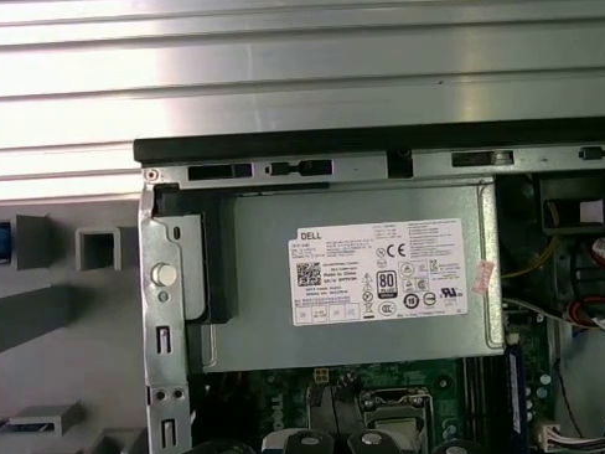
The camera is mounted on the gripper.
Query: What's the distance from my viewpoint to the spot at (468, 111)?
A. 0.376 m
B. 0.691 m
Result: A.
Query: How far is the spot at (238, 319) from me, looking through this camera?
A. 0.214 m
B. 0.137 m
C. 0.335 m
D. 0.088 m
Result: A.
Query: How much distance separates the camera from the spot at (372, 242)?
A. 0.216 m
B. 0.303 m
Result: A.
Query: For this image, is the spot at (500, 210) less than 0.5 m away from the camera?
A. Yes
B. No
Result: A.
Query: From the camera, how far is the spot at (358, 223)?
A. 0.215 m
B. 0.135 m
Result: A.
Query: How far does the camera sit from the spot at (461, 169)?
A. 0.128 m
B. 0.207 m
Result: B.
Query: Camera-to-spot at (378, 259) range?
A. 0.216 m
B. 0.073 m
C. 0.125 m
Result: A.
